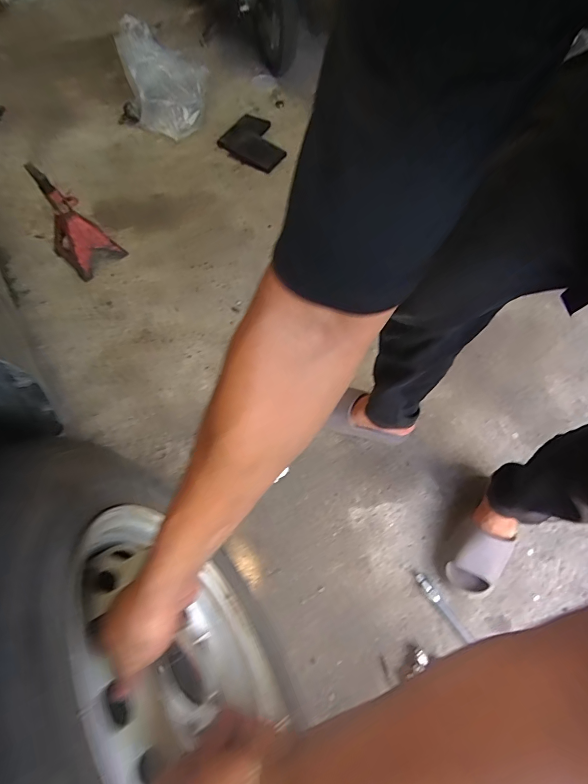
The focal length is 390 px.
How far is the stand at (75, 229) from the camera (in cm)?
112.9
